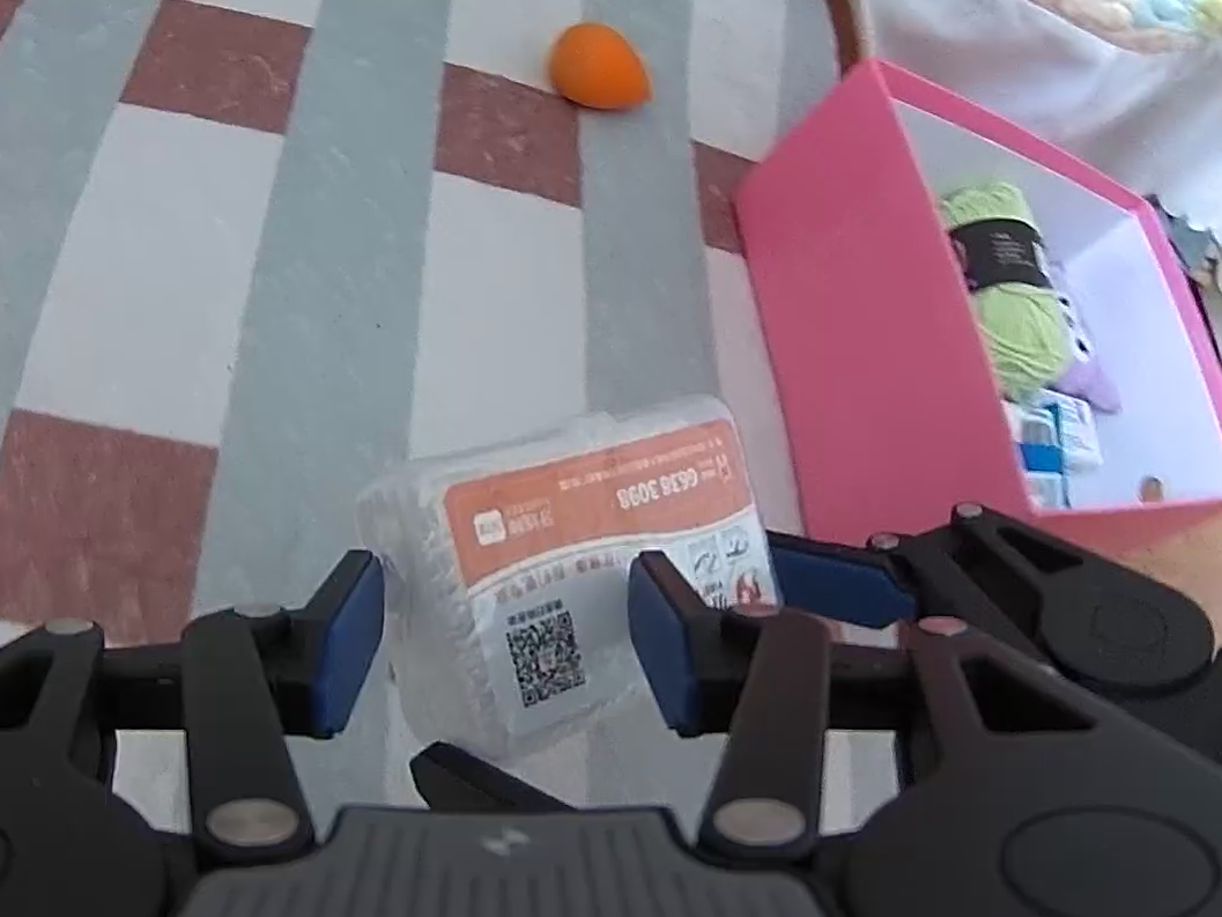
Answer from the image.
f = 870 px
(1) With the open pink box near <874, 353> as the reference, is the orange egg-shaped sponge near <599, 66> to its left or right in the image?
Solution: left
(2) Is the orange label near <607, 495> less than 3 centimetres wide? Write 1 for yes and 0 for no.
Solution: 1
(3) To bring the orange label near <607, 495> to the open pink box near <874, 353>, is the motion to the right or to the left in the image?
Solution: right
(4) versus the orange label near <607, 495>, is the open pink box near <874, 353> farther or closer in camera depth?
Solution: farther
